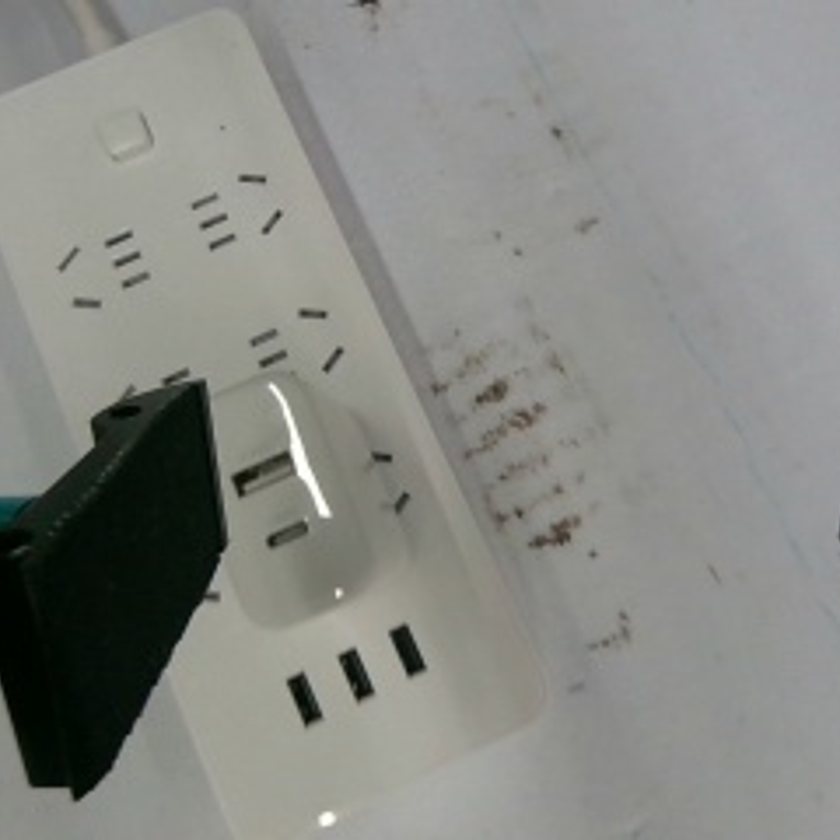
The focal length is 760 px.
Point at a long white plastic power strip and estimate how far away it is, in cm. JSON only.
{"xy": [358, 670], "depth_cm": 18.8}
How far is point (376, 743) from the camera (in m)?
0.185
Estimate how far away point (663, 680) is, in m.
0.214
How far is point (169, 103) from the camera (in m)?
0.210
